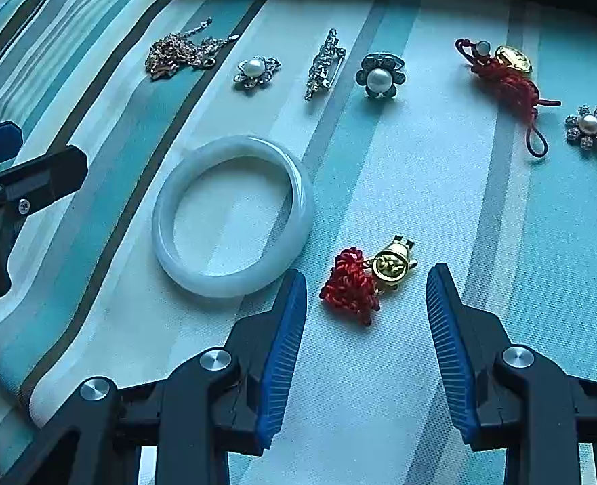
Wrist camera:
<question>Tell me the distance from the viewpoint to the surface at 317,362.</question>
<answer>0.140 metres</answer>
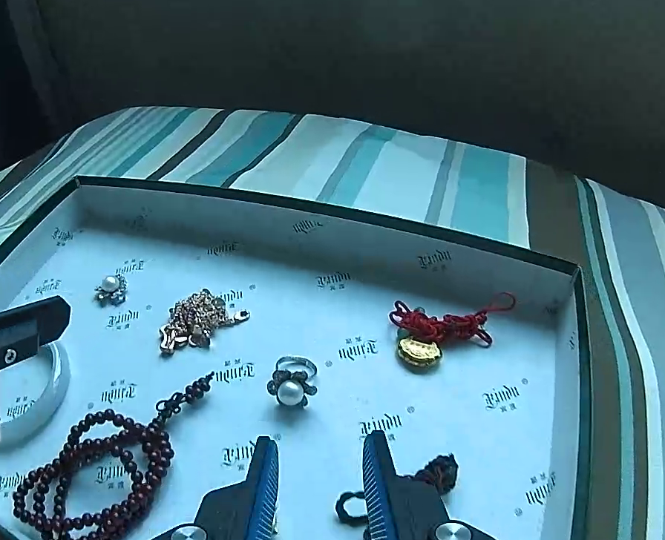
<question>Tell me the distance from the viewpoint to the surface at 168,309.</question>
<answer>0.238 metres</answer>
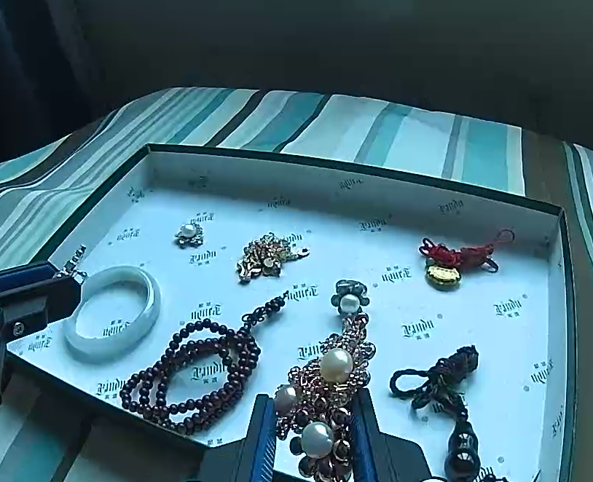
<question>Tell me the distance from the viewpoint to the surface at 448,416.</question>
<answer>0.201 metres</answer>
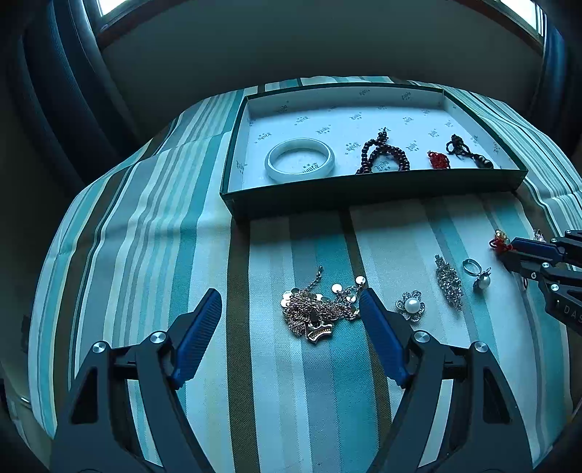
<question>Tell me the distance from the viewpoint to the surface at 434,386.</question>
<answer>0.046 metres</answer>
